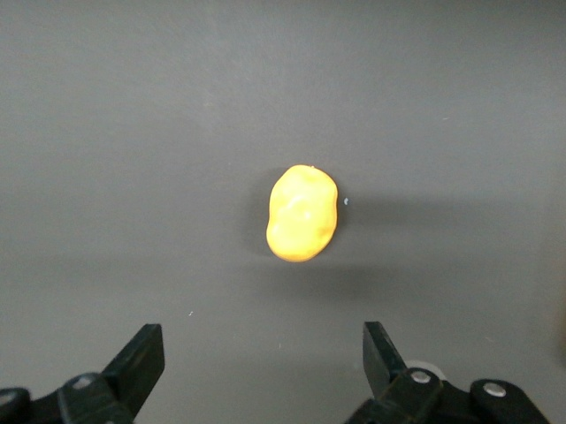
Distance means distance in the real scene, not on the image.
distance from pixel (378, 349) to pixel (49, 64) is roughly 395 mm
distance from pixel (59, 303) to pixel (42, 175) is roughly 150 mm
distance from pixel (401, 176) to pixel (268, 272) is roughly 174 mm
The camera's distance to pixel (42, 175) is greater than its distance to pixel (378, 349) by 237 mm.
In the depth comparison of pixel (59, 303) and pixel (49, 64), the closer one is pixel (49, 64).
From the lens, pixel (401, 176) is about 350 mm away.
By my estimate, pixel (268, 272) is 380 mm from the camera.
